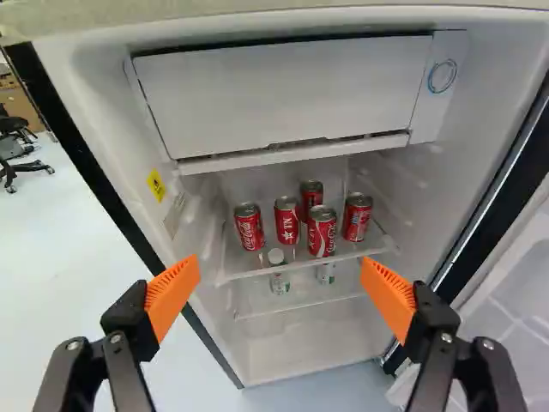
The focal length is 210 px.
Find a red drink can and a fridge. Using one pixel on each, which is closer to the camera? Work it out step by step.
Red drink can: at (286, 222), depth ≈ 44.3 cm
Fridge: at (408, 106), depth ≈ 27.4 cm
Compare the depths: 27.4 < 44.3
Closer: fridge
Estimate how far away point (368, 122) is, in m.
0.28
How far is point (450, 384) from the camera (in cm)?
8.2
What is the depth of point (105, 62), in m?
0.17
